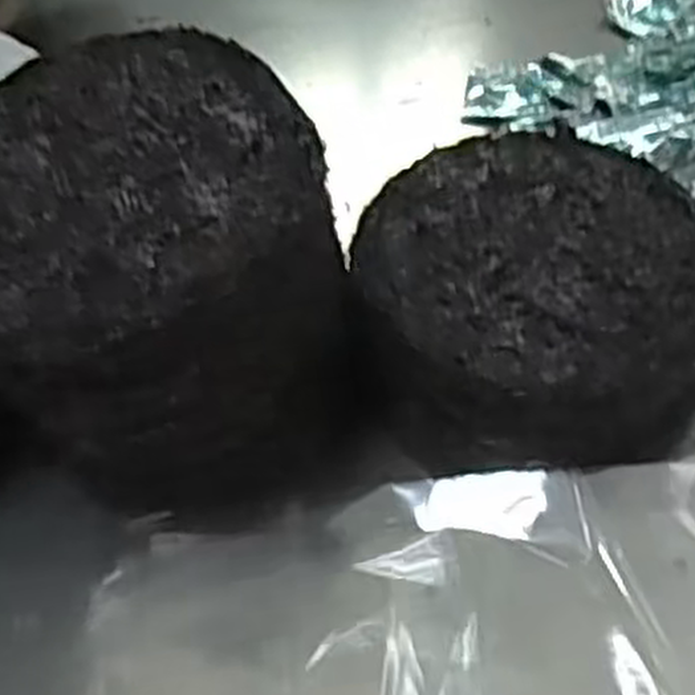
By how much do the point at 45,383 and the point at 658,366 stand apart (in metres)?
0.301

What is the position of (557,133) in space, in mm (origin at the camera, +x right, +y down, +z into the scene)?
(132, -135, 645)

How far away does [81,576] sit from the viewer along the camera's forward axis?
57.7cm

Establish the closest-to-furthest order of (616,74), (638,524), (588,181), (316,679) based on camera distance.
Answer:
(316,679), (638,524), (588,181), (616,74)

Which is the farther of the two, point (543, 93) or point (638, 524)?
point (543, 93)

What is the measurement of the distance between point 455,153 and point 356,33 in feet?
1.187

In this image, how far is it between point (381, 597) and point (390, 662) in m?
0.032

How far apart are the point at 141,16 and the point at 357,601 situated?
2.241ft

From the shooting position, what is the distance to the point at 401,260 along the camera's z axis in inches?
22.78

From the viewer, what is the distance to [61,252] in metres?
0.492

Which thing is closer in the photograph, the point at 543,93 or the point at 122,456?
the point at 122,456

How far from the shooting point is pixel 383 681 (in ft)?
1.585

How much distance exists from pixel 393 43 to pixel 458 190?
362 mm

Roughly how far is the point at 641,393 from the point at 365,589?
17.0 cm

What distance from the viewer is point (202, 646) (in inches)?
20.93

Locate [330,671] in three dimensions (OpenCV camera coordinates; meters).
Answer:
(-0.008, 0.155, 0.489)

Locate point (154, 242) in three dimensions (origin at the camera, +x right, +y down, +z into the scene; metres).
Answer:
(-0.092, -0.050, 0.488)

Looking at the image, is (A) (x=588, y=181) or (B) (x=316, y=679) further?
(A) (x=588, y=181)

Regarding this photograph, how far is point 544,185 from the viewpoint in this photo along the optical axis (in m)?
0.619

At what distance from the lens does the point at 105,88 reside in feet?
1.810

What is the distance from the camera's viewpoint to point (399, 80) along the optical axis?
0.891 meters

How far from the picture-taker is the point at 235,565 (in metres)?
0.561

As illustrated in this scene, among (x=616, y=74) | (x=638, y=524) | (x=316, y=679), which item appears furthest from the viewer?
(x=616, y=74)
